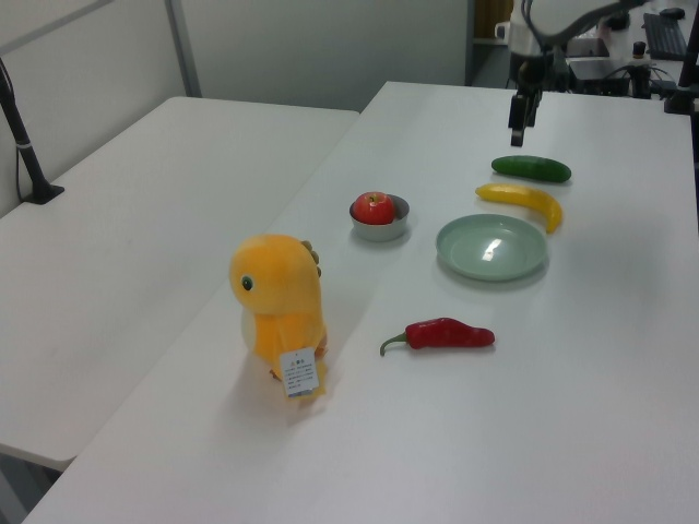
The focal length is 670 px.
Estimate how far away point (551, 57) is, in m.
1.173
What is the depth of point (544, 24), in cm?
101.0
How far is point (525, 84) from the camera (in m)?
1.190
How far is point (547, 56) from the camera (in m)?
1.178
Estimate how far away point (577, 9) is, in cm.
97.6
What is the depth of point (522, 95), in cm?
119.0
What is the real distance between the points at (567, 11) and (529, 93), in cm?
22.4
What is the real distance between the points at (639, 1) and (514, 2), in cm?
25.2
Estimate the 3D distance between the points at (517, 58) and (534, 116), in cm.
15.9
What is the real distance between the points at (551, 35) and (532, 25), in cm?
3.5
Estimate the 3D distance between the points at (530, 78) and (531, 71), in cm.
1.2
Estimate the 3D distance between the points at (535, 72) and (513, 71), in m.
0.040
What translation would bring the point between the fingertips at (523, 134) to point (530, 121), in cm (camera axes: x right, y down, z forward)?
2.0, -3.1, 2.5
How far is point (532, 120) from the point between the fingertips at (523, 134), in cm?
4.5
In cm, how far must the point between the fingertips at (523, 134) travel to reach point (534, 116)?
4.9
